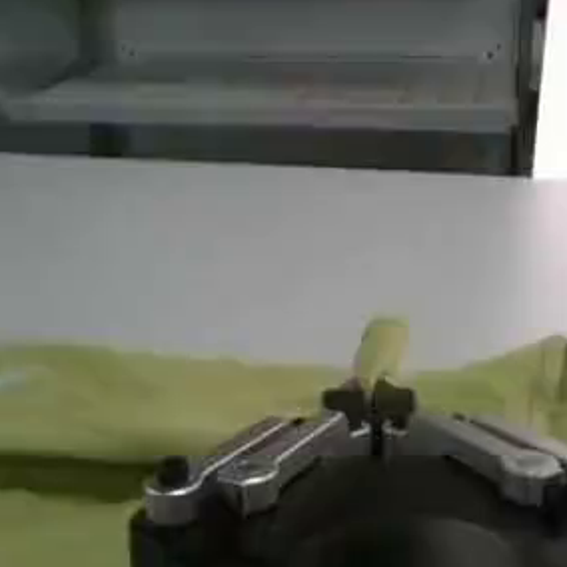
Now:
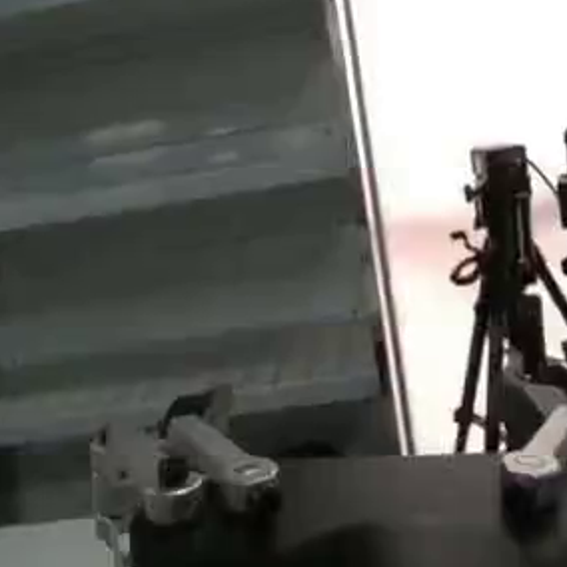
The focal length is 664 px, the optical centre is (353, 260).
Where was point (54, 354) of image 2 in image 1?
[172, 53]
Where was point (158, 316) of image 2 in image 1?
[281, 28]
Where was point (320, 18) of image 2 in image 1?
out of view
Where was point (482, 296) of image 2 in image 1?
out of view
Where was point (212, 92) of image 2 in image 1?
out of view
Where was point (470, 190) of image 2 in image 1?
out of view
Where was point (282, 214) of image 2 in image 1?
out of view
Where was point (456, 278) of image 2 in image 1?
out of view
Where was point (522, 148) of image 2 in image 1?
out of view
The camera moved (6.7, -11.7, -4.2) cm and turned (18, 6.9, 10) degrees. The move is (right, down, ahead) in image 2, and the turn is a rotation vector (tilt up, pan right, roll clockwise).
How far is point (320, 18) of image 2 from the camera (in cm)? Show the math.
Match in image 1: out of view, so can't triangulate
Depth by eye ≈ 139.4 cm
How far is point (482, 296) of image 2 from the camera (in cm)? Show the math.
Match in image 1: out of view, so can't triangulate
Depth by eye ≈ 130.2 cm
